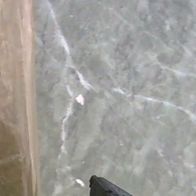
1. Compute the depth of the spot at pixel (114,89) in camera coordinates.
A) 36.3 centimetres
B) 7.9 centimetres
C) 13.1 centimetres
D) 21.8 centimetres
A) 36.3 centimetres
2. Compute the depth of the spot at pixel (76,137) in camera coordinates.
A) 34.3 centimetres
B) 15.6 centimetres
A) 34.3 centimetres
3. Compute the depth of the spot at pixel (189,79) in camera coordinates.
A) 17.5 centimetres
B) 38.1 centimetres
B) 38.1 centimetres
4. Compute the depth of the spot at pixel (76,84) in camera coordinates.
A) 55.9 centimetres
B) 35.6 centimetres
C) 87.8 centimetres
B) 35.6 centimetres
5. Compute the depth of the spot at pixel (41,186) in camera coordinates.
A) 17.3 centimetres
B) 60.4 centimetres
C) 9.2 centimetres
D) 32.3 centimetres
D) 32.3 centimetres
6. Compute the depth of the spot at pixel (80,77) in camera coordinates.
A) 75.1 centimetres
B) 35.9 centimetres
B) 35.9 centimetres
